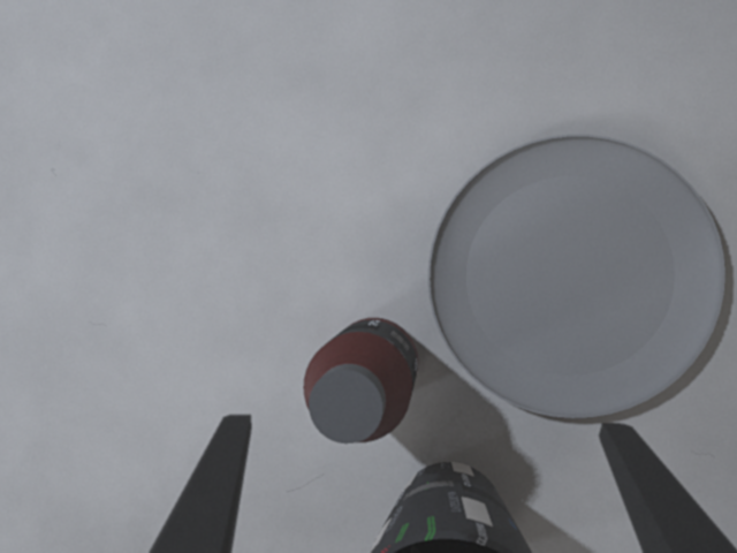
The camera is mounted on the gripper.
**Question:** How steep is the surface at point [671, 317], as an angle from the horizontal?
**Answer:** 12°

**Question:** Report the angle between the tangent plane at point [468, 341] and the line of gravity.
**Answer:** 73°

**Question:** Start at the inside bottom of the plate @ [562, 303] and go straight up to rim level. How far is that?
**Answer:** 1cm

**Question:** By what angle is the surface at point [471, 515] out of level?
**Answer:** 84°

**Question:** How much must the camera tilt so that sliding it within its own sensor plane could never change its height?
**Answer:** 7°

